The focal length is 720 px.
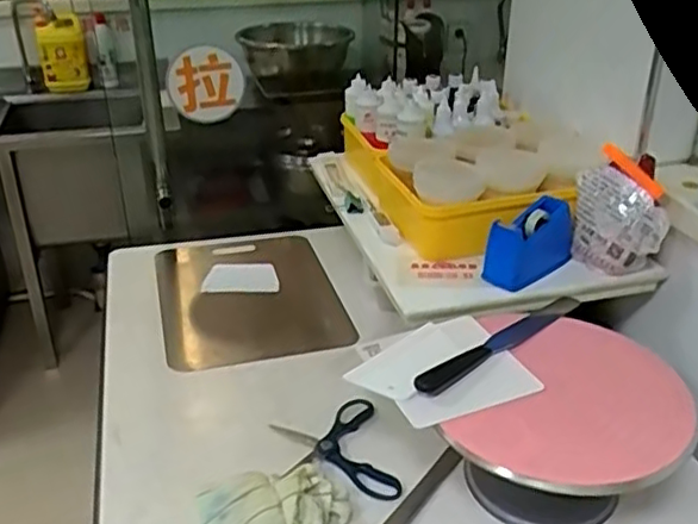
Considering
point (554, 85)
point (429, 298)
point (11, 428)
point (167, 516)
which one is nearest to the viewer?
point (167, 516)

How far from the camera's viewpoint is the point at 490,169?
1060 mm

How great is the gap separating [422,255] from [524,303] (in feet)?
0.56

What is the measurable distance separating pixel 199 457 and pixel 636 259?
2.068 feet

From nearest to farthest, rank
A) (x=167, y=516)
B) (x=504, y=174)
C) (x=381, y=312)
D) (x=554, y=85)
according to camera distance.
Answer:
(x=167, y=516), (x=504, y=174), (x=381, y=312), (x=554, y=85)

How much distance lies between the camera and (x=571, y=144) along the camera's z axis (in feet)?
3.68

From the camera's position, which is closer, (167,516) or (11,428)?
(167,516)

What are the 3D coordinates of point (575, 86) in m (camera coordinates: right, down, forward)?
(0.426, -0.330, 1.359)

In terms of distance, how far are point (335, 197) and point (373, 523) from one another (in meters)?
0.61

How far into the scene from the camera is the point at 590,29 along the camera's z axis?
53.01 inches

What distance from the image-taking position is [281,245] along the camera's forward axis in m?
1.43

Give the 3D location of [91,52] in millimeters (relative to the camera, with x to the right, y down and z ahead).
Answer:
(-901, -730, 2532)

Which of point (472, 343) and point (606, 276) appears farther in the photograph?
point (606, 276)

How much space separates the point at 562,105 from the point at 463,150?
39.7cm

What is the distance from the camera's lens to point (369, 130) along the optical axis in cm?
129.0

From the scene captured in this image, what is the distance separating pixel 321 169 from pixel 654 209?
0.61 m

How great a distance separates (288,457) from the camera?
0.89 metres

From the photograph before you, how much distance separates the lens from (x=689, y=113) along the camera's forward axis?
3.408ft

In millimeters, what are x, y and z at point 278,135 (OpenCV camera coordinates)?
(-246, -440, 2516)

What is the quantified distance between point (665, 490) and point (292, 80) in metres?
1.84

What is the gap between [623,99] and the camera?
1315 mm

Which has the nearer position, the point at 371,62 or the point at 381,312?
the point at 381,312

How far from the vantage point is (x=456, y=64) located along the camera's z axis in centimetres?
271.7
